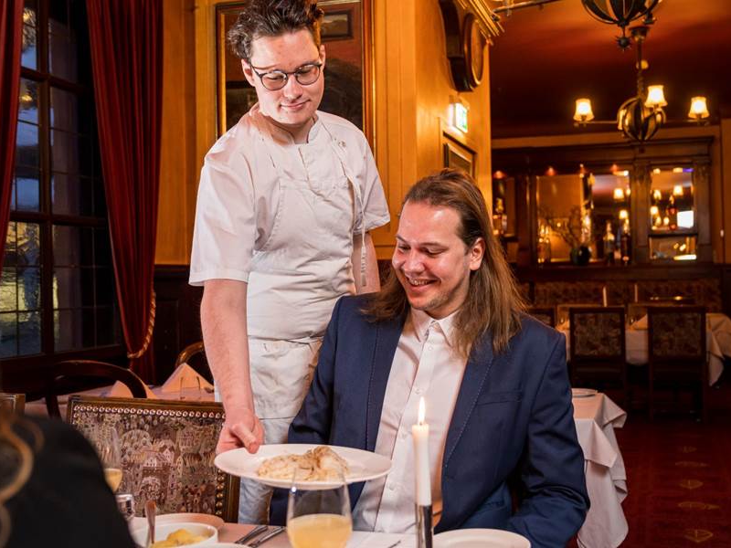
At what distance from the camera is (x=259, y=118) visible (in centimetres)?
236

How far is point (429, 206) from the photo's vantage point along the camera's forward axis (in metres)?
2.30

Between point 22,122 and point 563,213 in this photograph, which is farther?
point 563,213

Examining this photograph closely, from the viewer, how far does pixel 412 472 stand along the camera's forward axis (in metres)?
2.11

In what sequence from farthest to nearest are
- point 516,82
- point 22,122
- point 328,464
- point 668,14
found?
point 516,82
point 668,14
point 22,122
point 328,464

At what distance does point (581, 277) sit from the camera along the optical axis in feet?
42.2

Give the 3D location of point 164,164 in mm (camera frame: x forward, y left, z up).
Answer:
(5923, 1271, 692)

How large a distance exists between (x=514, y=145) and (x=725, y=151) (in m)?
2.78

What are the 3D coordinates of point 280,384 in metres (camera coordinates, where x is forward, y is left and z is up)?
(2.38, 0.22, -0.28)

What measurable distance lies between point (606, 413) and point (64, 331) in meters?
2.99

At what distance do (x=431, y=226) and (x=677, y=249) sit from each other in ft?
37.3

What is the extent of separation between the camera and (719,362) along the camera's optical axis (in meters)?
8.77

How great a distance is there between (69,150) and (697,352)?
5.59 m

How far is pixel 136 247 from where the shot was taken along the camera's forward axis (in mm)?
5454

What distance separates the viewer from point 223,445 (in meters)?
1.92

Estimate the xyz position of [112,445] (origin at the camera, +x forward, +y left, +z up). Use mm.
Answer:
(2232, 605, -410)

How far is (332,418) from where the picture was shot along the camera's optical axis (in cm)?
232

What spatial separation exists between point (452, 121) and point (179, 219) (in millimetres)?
2115

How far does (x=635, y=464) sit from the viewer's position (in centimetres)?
669

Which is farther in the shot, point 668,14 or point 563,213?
point 563,213

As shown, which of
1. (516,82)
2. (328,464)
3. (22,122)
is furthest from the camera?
(516,82)

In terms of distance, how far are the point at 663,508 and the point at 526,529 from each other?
380 cm

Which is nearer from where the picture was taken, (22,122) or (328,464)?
(328,464)
